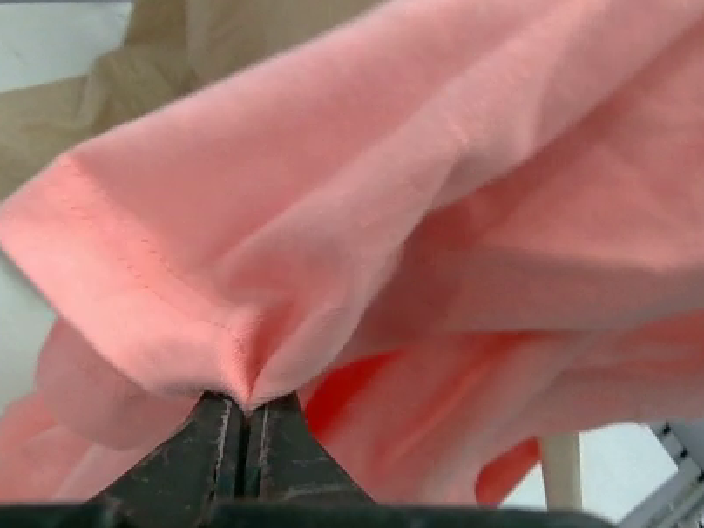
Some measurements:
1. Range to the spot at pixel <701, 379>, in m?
0.173
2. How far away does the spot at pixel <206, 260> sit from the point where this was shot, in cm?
13.5
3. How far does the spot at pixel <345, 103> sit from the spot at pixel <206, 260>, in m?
0.040
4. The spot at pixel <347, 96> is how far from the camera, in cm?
12.6
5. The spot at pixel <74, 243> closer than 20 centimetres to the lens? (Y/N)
Y
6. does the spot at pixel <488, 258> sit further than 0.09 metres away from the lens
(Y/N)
Y
